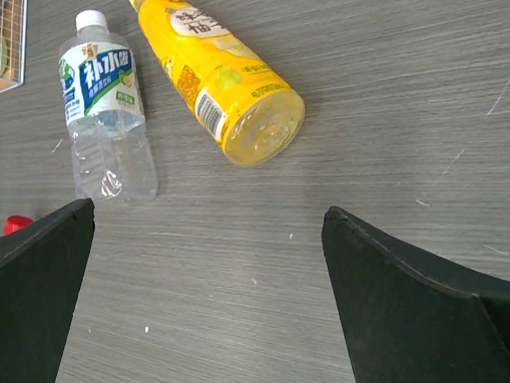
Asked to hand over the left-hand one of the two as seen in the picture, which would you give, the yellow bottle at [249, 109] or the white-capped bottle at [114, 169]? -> The white-capped bottle.
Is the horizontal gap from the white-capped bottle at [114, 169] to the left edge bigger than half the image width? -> No.
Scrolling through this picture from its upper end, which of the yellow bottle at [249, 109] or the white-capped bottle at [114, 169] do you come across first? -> The yellow bottle.
